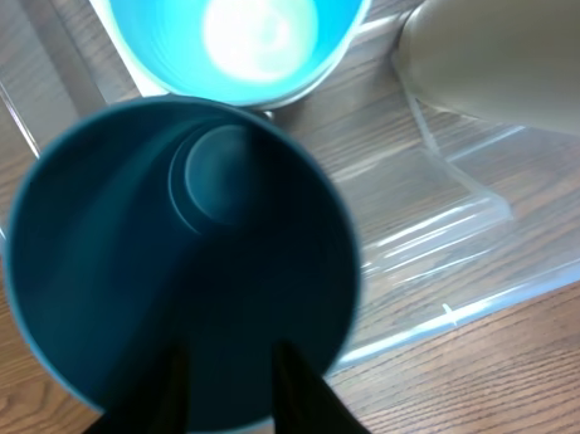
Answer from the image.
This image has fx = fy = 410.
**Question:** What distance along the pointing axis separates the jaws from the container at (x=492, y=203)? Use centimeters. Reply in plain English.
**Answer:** In the gripper's forward direction, the gap from the tips to the container at (x=492, y=203) measures 16.2 centimeters.

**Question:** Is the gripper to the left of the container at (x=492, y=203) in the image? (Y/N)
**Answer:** Y.

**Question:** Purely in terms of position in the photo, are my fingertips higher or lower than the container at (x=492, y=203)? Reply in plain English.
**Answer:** In the photo, the fingertips appear lower than the container at (x=492, y=203).

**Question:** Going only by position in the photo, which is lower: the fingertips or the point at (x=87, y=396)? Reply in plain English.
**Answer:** In the photo, the point at (x=87, y=396) appears lower than the fingertips.

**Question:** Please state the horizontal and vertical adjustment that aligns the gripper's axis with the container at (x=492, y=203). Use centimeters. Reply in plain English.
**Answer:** The in-plane displacement from the gripper axis to the container at (x=492, y=203) amounts to 16.5 centimeters right and 3.8 centimeters down.

